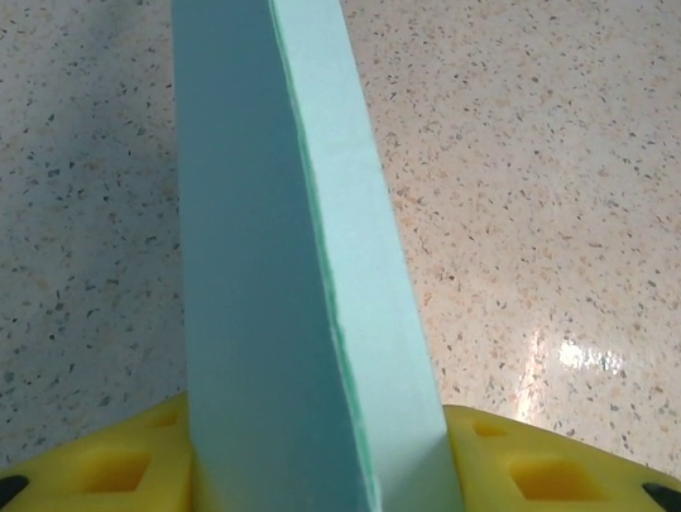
what is distance of the point at (x=15, y=96) to the camera
Report lengths in cm. Roughly is fine. Number only.
21
What's the depth to the point at (x=590, y=465) (cm)? Roughly is fine. Number only.
7
From where the camera sits, does the point at (x=291, y=492) lie nearer than the point at (x=516, y=194)? True or false?
true
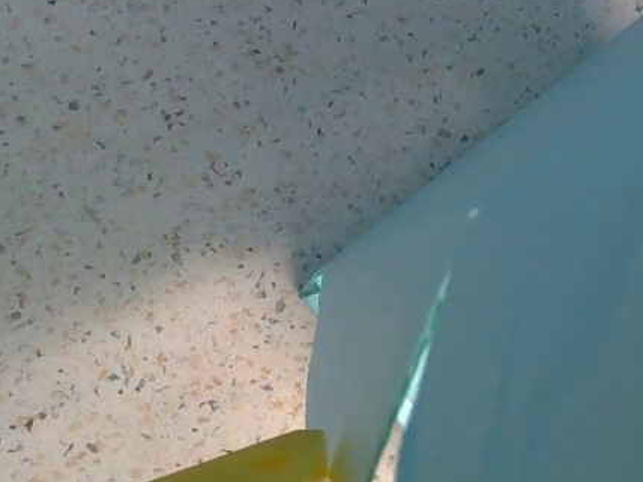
what is distance of the point at (x=6, y=18) to the camera
Report lengths in cm. Roughly is fine. Number only.
19
What's the depth to the point at (x=532, y=92) (cm)? Roughly is fine. Number only.
21
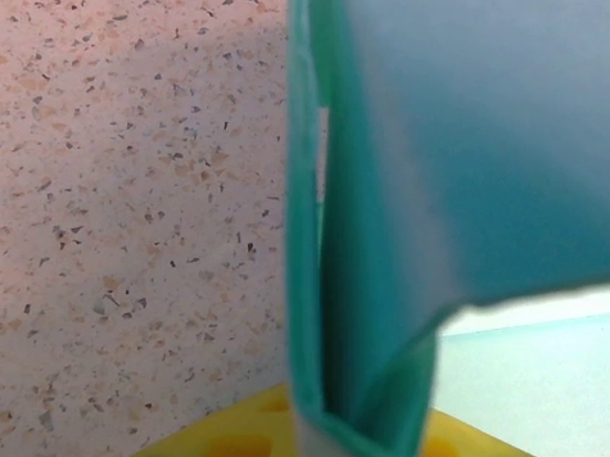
what is distance of the point at (x=44, y=194) to the camera
Report lengths in cm. Roughly is fine. Number only.
14
What's the depth to the point at (x=28, y=327) (cm)? Roughly is fine. Number only.
12
